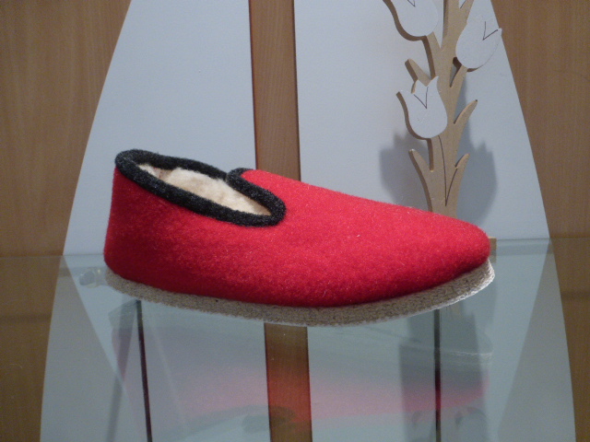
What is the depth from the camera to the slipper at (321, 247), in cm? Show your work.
Edge pixels: (108, 212), (493, 279)
True span parallel to the image plane ≈ 25.7 cm
Span in pixels = √((493 - 108)² + (279 - 212)²) = 391 px
Focal length ≈ 410 px
Depth = focal length · true span / span in pixels = 410 · 25.7 / 391 = 26.9 cm
